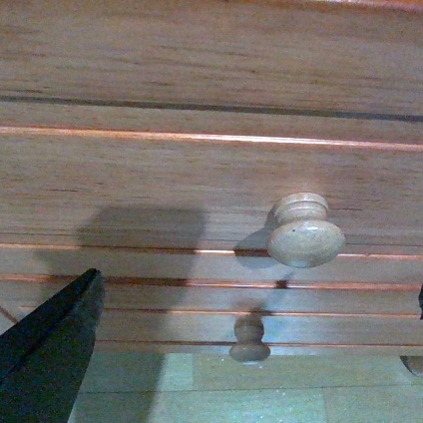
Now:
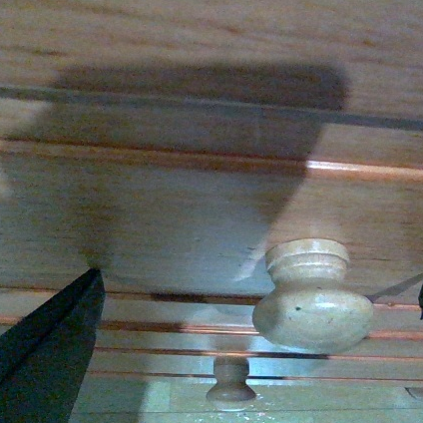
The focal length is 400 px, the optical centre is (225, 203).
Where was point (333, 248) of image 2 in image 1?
[316, 198]
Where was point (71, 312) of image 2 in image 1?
on the gripper
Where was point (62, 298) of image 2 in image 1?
on the gripper
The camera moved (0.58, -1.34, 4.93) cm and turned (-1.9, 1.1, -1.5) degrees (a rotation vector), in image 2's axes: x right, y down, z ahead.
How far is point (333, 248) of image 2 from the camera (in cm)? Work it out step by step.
In image 1: (316, 198)
Lens distortion: small
Without the rotation = (316, 198) rotated by (1.9, -1.1, 1.5) degrees = (308, 187)
Disparity in y = 187 - 248 = -61 px
Pixels from centre = 187 - 203 = -16 px
Depth = (focal length * move down - pixels from centre * move ahead) / disparity = (400 * (-1.34) - (-16) * 4.93) / (-61) = (-536 - (-78.88)) / (-61) = -457.12 / (-61) = 7.5 cm
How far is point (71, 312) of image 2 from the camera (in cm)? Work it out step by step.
In image 1: it moves with the camera, so can't triangulate
Depth by eye ~ 7.9 cm
